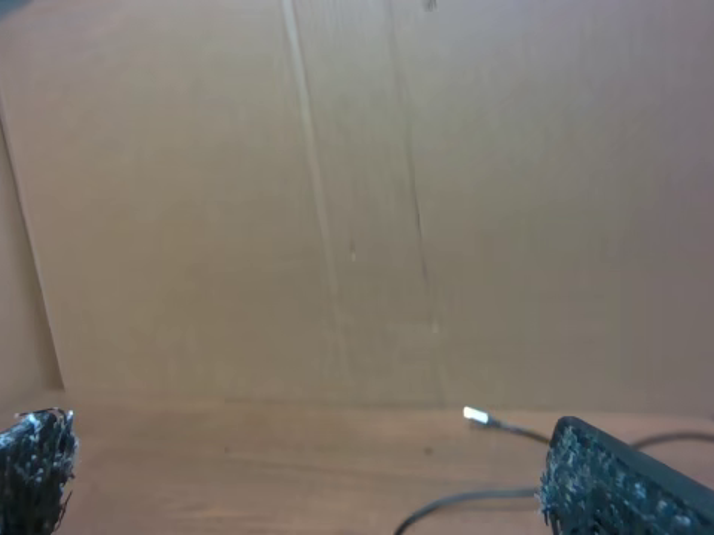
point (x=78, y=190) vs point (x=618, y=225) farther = point (x=78, y=190)
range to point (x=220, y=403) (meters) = 0.798
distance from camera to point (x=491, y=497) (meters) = 0.473
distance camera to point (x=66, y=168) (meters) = 0.857
